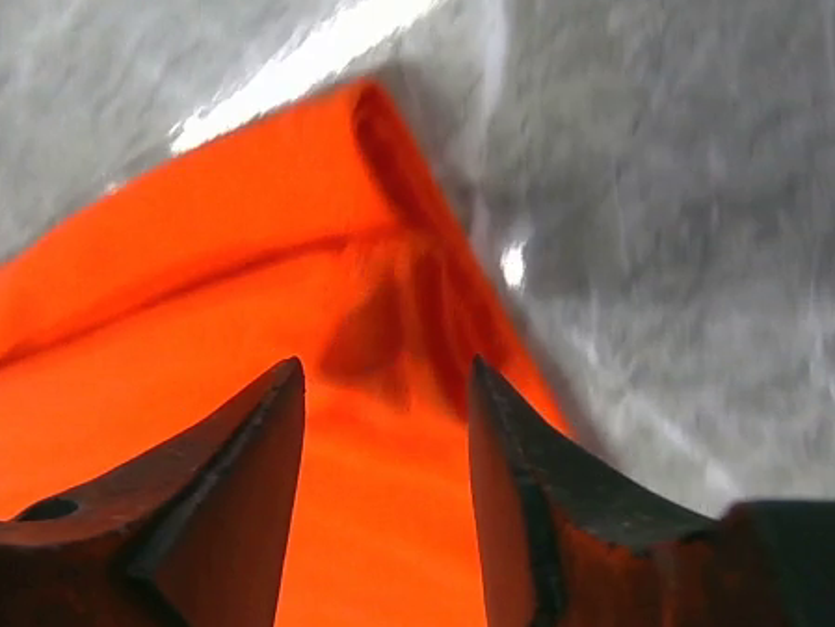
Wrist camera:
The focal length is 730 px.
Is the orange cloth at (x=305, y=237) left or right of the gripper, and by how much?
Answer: Best guess: 0.020 metres to the left.
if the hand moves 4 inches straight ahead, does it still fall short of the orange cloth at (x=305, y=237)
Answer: no
